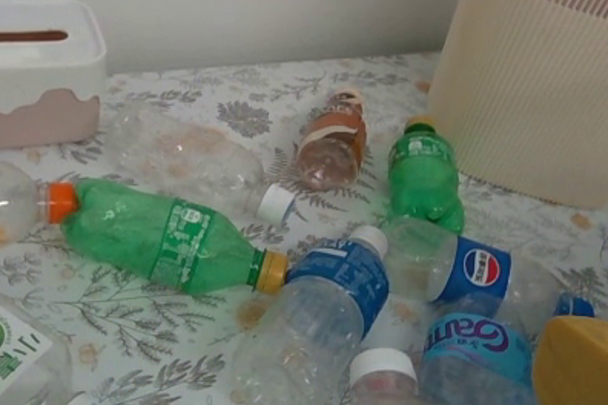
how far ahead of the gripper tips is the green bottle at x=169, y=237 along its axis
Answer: 270 millimetres or so.
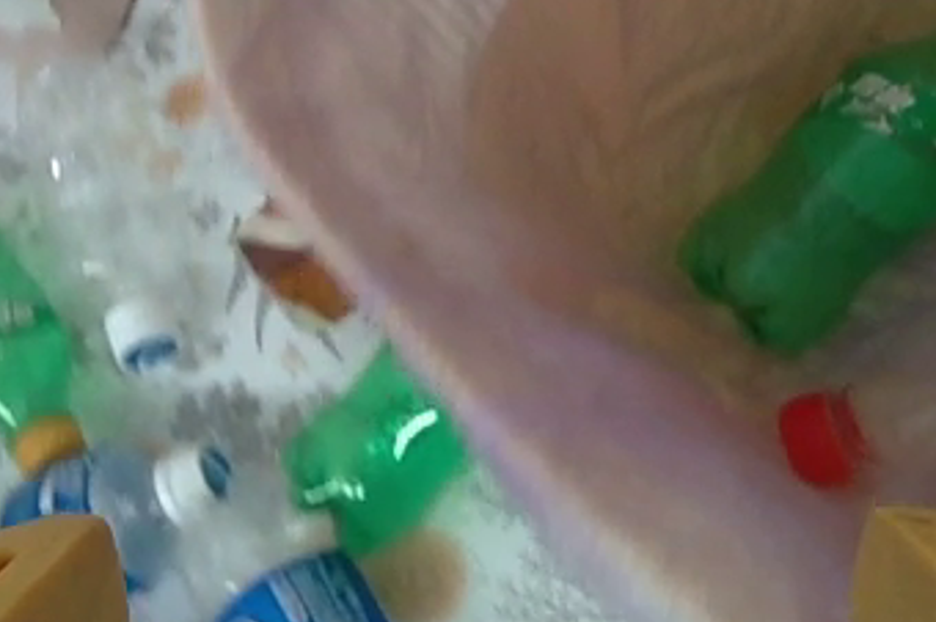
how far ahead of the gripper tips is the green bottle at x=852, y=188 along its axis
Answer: 264 millimetres or so.
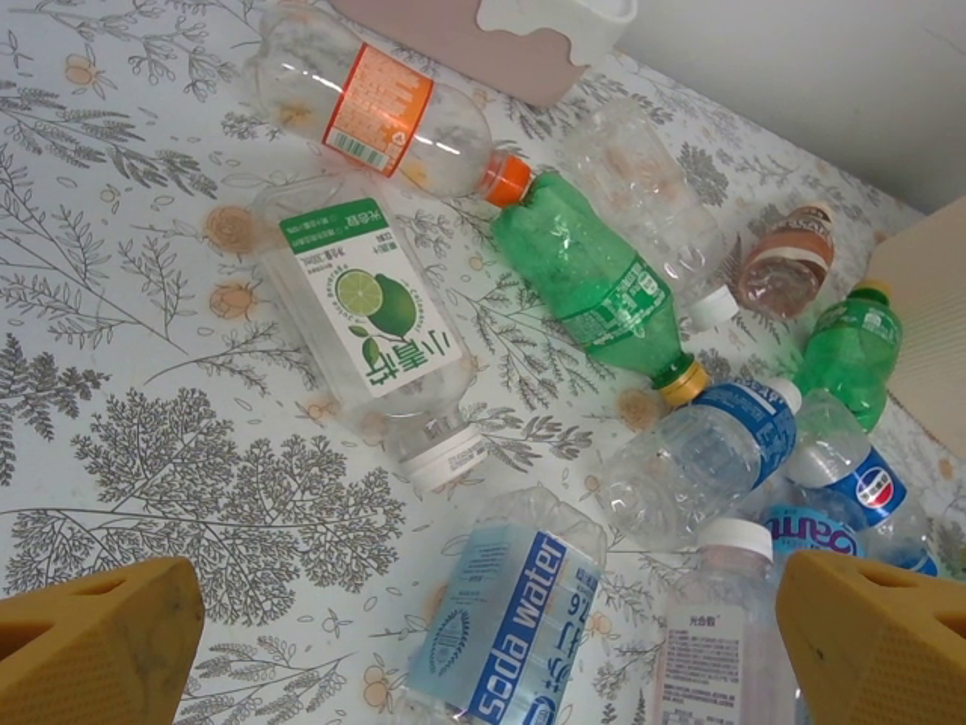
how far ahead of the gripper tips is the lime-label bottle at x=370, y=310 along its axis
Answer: 190 millimetres or so.
